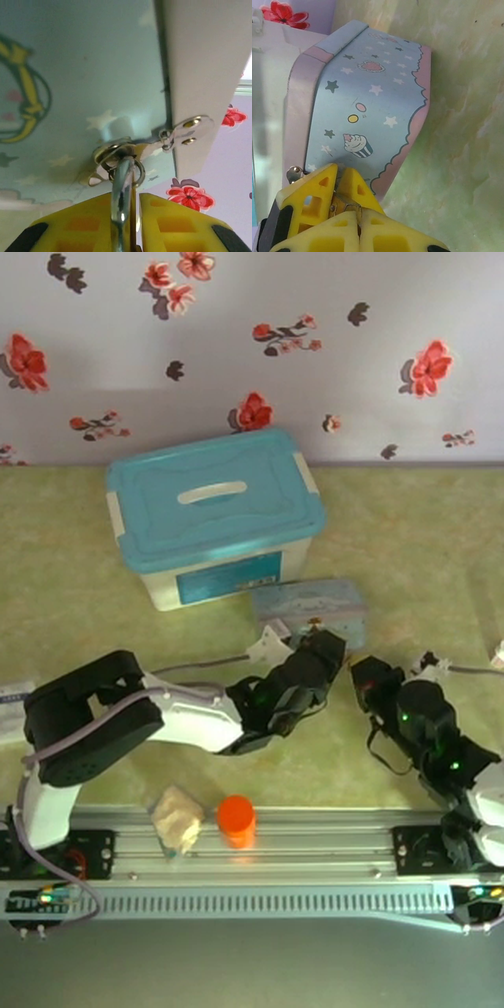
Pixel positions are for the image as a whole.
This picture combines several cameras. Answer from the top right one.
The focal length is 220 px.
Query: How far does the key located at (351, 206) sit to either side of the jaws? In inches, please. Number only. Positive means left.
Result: 0.1
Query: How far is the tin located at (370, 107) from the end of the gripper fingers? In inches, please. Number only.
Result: 2.3
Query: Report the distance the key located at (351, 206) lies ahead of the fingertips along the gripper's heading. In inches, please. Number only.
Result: 0.5
